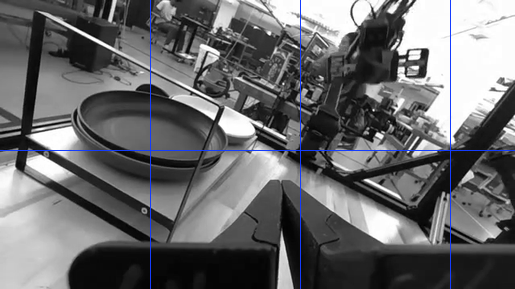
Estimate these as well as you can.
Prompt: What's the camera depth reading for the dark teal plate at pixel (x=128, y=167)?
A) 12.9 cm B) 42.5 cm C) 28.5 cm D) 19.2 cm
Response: C

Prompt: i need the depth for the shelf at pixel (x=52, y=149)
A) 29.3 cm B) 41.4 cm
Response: A

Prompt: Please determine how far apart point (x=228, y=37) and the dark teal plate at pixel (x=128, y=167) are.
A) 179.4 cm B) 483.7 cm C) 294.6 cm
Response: B

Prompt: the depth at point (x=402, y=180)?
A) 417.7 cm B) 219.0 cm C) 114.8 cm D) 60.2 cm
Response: A

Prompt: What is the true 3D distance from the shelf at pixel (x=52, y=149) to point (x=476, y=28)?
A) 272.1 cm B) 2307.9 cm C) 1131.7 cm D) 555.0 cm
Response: D

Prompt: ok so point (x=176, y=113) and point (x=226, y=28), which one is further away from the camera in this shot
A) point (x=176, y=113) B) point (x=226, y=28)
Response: B

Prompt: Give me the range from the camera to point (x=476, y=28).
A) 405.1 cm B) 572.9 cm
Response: A

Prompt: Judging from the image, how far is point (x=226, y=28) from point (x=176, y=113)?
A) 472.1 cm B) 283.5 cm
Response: A

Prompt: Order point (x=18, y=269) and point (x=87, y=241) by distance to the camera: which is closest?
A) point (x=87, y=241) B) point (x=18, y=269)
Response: B

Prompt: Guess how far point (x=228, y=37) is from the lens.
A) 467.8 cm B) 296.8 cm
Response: A

